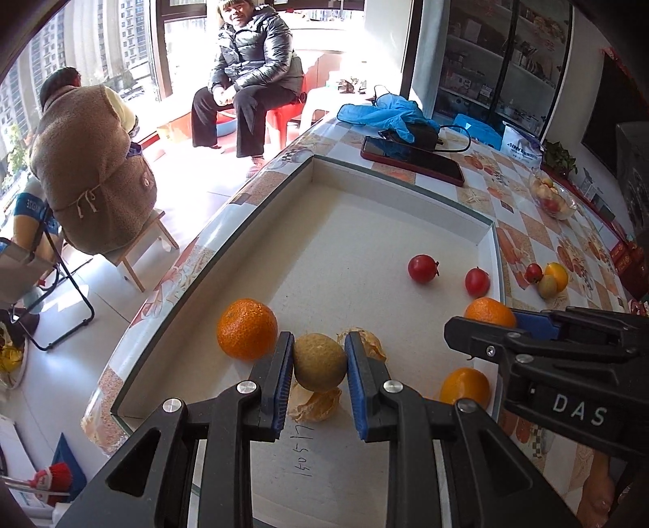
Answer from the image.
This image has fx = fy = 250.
Question: Based on this photo, what's the distance between the orange near [247, 328] and the point at [281, 109]? [m]
Answer: 1.435 m.

Question: Based on this photo, what's the distance between the brown kiwi near [320, 362] and the white tray near [364, 210]? [m]
Answer: 0.183 m.

Question: Based on this photo, what's the distance between the point at [179, 406] and the point at [315, 165]? [m]
Answer: 0.251 m.

